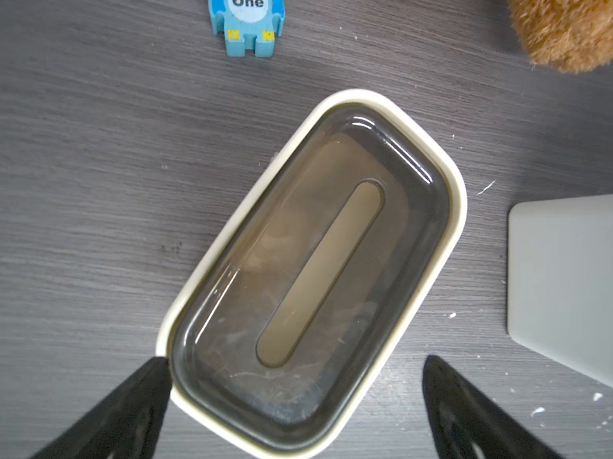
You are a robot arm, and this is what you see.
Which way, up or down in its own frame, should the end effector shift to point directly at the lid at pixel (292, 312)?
Shift down.
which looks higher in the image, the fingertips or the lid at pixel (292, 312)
In the image, the lid at pixel (292, 312) appears higher than the fingertips.
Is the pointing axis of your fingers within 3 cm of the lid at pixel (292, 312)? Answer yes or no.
no
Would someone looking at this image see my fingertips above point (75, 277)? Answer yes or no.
No.
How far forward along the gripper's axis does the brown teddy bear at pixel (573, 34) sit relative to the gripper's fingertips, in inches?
It's 6.2 in.
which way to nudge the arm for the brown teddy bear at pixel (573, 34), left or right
Pretty sure it's right.
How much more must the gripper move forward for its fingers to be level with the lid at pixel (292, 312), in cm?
Estimated 9.8 cm.
